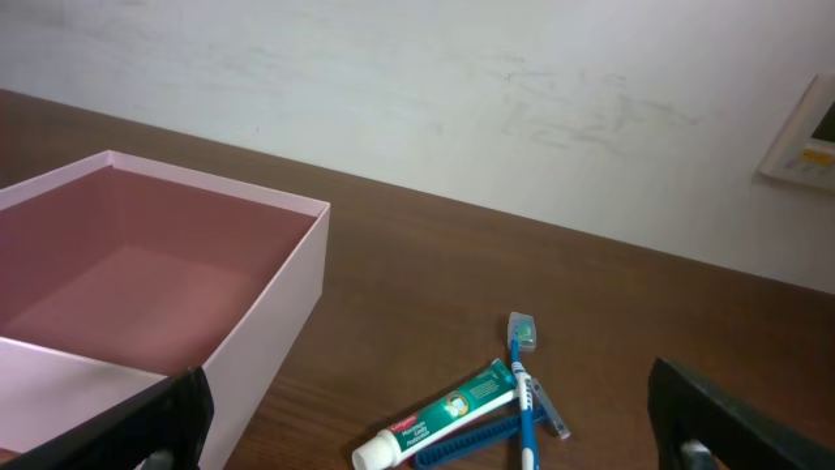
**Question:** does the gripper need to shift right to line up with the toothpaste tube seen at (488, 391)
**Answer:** yes

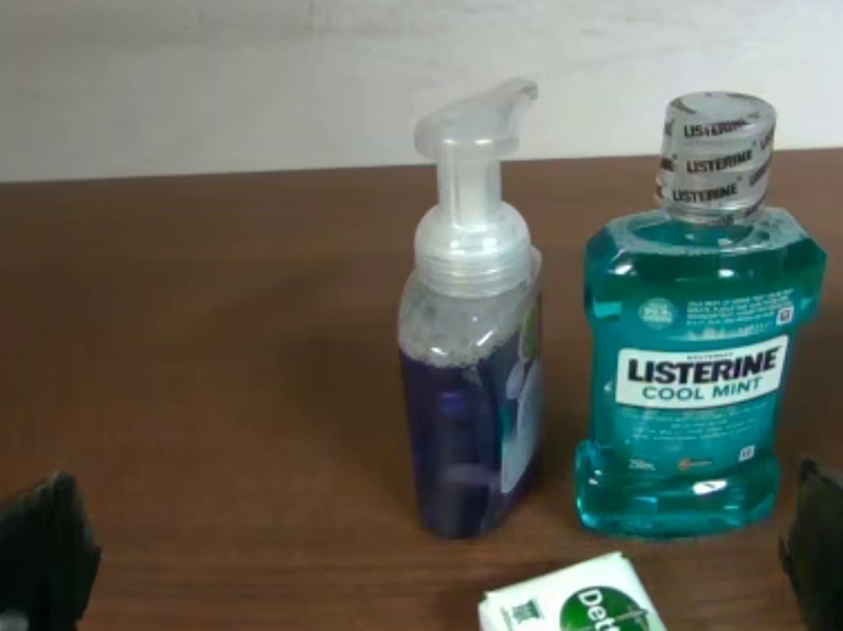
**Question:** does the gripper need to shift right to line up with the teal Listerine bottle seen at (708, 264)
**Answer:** yes

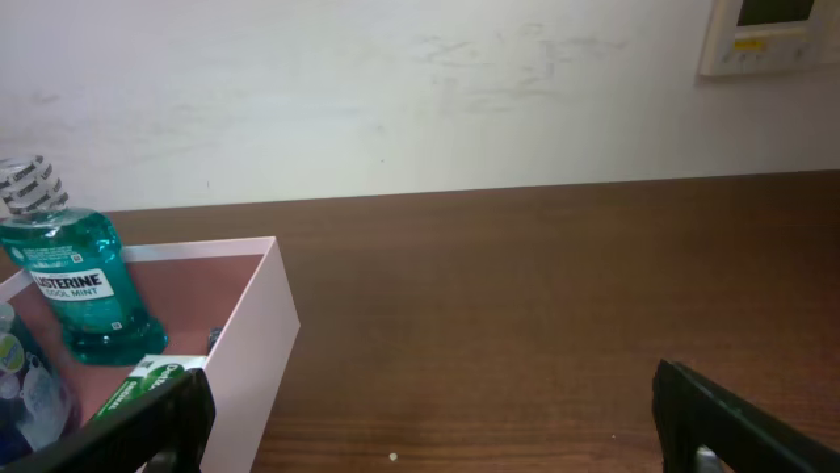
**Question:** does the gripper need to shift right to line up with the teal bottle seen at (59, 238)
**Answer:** no

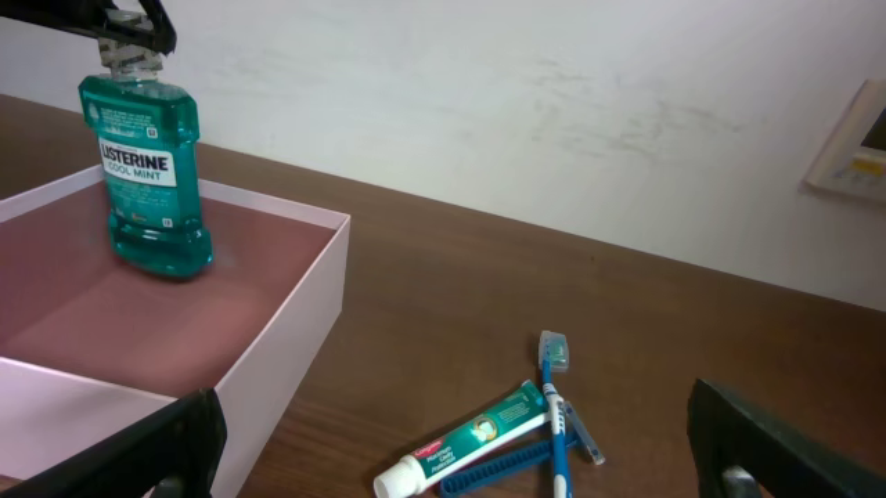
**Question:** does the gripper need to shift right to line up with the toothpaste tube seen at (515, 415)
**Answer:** yes

